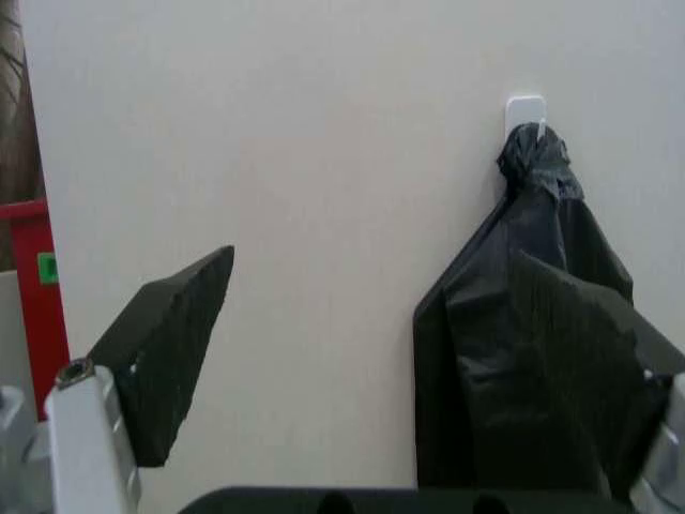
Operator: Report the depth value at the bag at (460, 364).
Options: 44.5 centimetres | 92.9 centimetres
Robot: 44.5 centimetres
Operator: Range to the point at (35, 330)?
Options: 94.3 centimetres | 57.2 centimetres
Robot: 57.2 centimetres
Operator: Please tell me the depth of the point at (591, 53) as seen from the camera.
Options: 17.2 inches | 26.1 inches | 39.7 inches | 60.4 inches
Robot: 17.2 inches
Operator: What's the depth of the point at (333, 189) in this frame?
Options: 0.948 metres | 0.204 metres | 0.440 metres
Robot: 0.440 metres
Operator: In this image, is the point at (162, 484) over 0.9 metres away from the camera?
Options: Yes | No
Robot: No
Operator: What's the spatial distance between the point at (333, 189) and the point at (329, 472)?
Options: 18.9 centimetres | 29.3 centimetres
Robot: 29.3 centimetres
